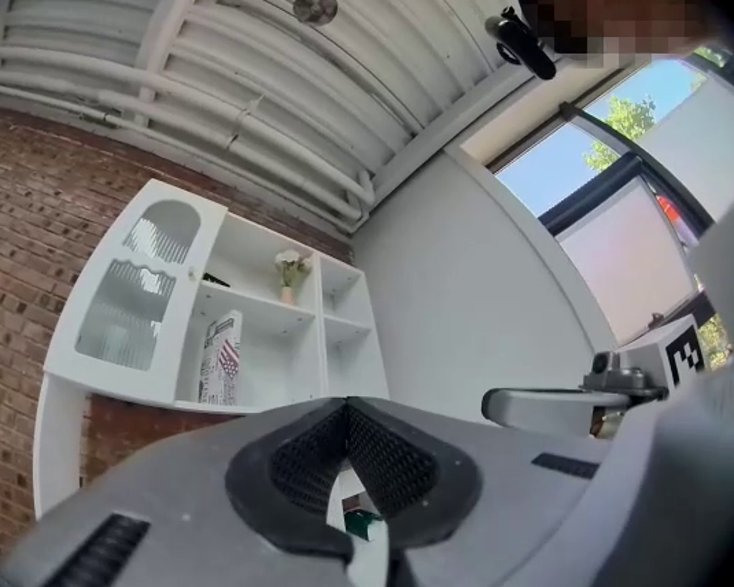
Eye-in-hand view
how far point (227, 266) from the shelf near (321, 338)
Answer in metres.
about 0.537 m
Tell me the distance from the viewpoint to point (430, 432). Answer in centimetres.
about 7.0 cm
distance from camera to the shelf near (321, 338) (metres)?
about 0.703 m
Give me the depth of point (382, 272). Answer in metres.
about 1.487 m
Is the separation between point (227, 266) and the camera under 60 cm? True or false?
false
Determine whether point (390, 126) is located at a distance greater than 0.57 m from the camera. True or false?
true
